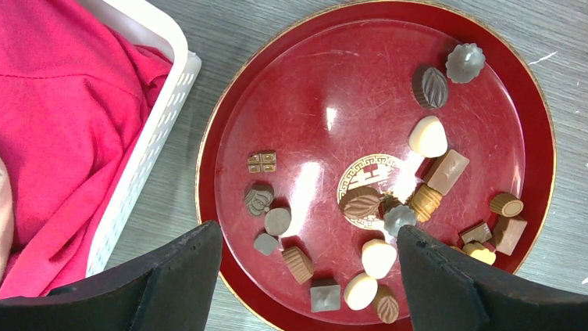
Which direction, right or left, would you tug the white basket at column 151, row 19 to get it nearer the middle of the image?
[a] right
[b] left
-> [a]
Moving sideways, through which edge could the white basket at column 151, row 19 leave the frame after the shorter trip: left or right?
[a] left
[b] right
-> [a]
